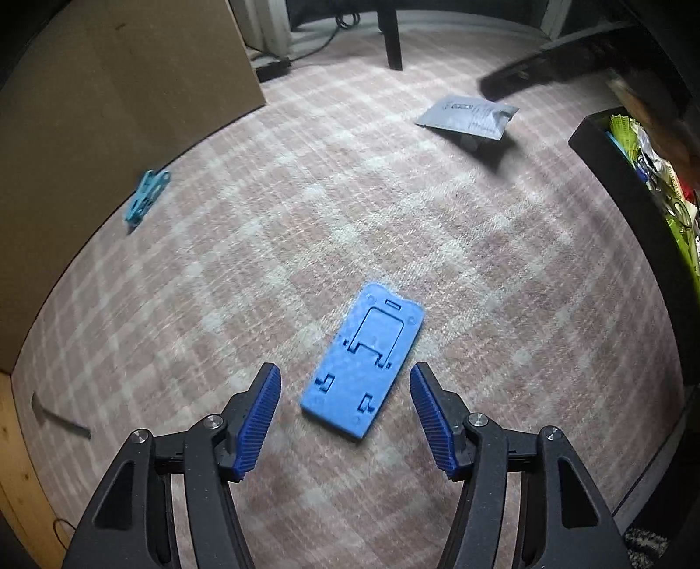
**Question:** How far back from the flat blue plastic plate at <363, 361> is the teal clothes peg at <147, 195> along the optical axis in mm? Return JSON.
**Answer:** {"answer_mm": 38}

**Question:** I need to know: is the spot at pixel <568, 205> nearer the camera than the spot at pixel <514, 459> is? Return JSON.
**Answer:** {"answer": false}

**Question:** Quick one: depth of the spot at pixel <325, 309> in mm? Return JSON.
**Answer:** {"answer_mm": 148}

